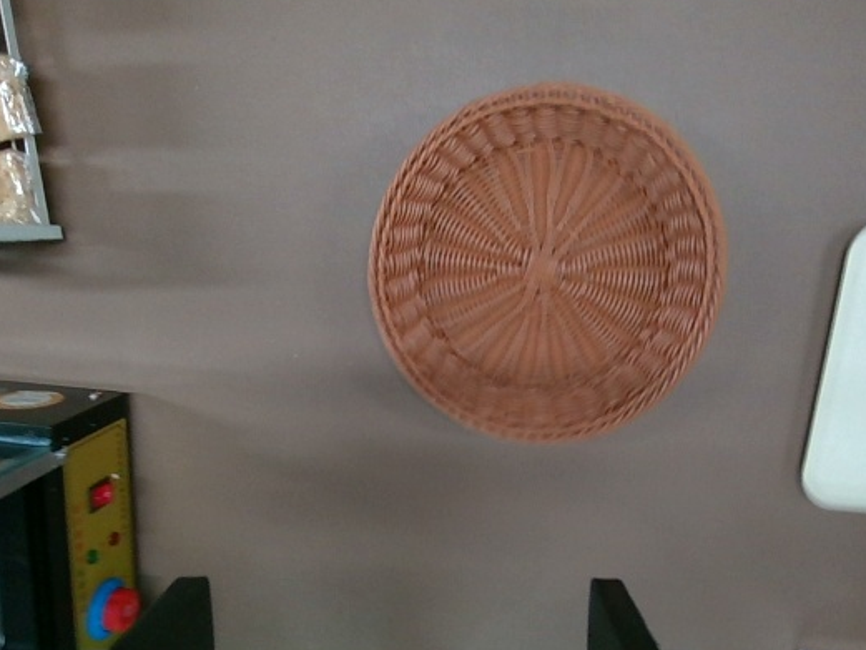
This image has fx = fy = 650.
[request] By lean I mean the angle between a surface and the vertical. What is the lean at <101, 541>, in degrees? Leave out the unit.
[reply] 2
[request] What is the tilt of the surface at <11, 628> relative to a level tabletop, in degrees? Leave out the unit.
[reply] 9
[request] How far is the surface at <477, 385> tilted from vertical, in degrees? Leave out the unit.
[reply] 45
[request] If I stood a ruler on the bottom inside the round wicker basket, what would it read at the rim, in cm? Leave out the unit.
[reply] 4.8
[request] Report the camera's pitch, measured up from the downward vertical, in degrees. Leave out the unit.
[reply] 10
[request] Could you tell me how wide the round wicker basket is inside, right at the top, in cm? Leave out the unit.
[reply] 27.5
